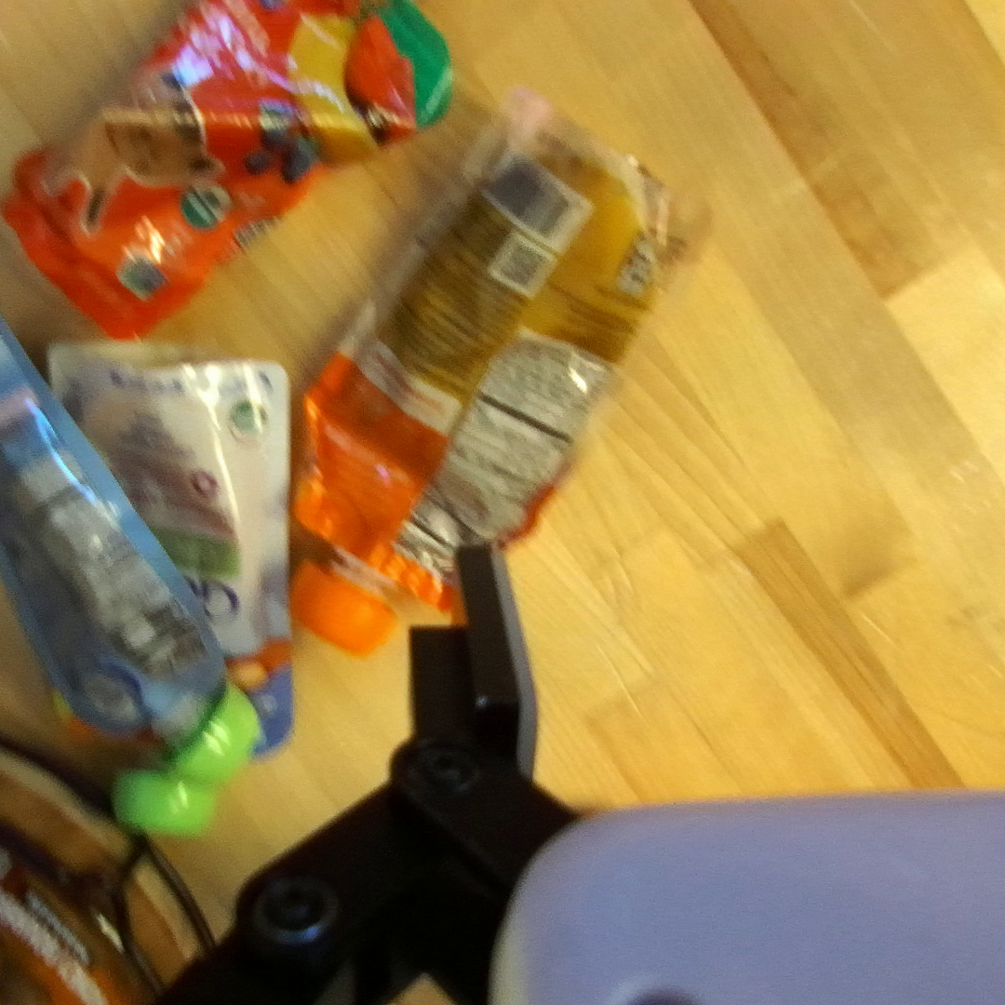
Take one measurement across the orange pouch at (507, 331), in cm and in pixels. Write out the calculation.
True size ≈ 15.4 cm
Edge pixels: (305, 623), (628, 158)
Size in pixels = √((628 − 305)² + (623 − 158)²) = 566 px
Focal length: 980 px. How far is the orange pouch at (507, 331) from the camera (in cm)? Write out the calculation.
Depth = focal length × true size / size in pixels = 980 × 15.4 / 566 = 26.7 cm
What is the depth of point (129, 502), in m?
0.268
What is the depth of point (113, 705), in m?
0.302
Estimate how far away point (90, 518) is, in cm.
26.2
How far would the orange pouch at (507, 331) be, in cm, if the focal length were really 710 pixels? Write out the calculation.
Depth = focal length × true size / size in pixels = 710 × 15.4 / 566 = 19.3 cm
